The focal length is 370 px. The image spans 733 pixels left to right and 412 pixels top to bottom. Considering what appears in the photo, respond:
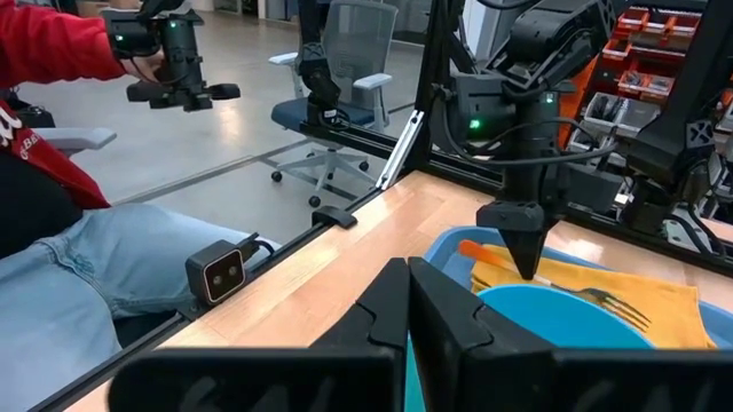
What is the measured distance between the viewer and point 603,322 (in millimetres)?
285

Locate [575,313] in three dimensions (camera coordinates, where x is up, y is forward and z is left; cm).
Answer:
(-8.4, 29.4, -16.7)

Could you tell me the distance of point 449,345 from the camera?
6.5 centimetres

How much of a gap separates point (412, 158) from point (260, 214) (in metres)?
1.49

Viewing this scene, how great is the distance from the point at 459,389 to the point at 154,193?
236.1 centimetres

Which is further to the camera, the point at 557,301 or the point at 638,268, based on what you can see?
the point at 638,268

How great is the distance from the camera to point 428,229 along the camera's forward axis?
0.52m

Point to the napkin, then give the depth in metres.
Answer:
[641, 291], 0.410 metres

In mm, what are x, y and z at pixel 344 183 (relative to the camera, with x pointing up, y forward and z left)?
(156, 2387, 153)

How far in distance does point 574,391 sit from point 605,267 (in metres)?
0.50

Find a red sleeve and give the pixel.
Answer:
(47, 57)

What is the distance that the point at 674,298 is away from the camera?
0.40 meters

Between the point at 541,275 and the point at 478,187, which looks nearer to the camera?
the point at 541,275

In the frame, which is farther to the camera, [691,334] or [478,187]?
[478,187]

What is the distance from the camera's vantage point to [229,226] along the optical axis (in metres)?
1.89

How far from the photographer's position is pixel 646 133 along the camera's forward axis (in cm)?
48.9

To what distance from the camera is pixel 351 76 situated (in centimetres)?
218.9

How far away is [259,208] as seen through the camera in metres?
2.06

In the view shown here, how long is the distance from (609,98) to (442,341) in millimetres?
2328
